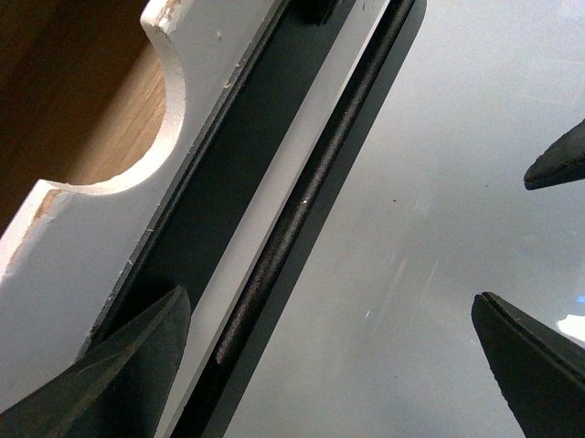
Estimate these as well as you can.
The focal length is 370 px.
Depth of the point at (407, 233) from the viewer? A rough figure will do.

It's about 25 centimeters away.

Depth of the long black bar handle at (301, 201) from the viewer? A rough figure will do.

It's about 10 centimeters away.

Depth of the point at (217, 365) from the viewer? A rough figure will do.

It's about 9 centimeters away.

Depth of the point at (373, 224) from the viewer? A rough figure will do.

It's about 26 centimeters away.

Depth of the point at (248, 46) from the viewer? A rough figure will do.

It's about 9 centimeters away.

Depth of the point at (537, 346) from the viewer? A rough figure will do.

It's about 8 centimeters away.

